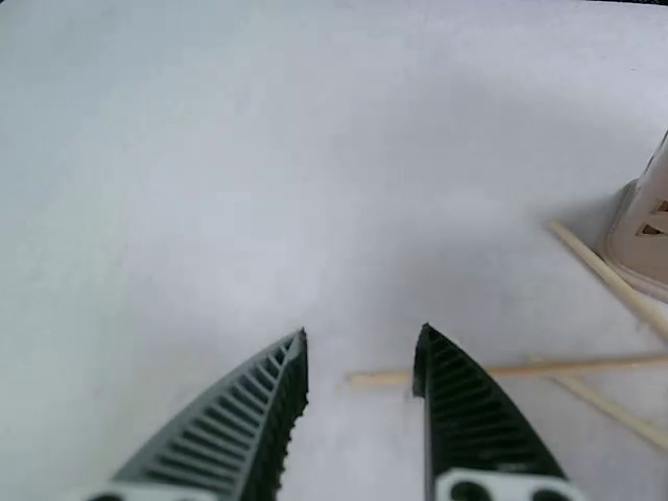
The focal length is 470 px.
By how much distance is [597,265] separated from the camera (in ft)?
0.720

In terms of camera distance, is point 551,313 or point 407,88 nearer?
point 551,313

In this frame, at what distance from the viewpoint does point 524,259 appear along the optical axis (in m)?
0.229

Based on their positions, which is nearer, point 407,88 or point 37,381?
point 37,381

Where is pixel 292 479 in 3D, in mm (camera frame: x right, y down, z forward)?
(-16, 89, 184)

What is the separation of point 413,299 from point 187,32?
0.971 ft

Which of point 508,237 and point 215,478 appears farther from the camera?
point 508,237

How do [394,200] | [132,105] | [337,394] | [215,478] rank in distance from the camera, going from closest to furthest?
[215,478], [337,394], [394,200], [132,105]

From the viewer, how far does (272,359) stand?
0.379 ft

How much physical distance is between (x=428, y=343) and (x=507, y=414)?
3.2 centimetres

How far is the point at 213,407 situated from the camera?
98 mm

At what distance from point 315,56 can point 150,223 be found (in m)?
0.173

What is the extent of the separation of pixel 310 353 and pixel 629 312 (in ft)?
0.465

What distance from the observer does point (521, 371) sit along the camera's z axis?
19.8 cm

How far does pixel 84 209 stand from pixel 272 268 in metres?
0.127

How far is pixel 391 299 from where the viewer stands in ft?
0.734

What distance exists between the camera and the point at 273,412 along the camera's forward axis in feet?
0.329

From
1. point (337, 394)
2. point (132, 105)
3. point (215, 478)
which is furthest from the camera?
point (132, 105)

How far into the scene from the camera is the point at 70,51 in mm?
382

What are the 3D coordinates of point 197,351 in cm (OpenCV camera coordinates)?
(-6.3, 4.6, 21.9)

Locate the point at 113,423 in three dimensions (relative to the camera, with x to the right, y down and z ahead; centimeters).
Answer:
(-9.5, 7.4, 20.4)

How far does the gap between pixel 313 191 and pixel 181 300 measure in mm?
93

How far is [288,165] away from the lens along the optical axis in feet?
0.928
